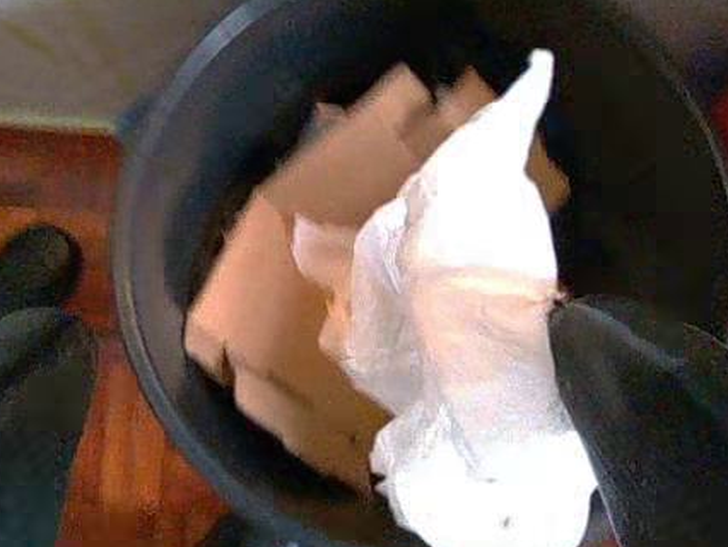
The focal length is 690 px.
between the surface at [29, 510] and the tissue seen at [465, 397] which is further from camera The tissue seen at [465, 397].
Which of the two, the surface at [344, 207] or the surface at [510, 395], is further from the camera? The surface at [344, 207].
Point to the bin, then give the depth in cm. [670, 175], 36cm
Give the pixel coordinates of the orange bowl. This photo doesn't show any orange bowl.
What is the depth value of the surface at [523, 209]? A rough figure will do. About 12cm.
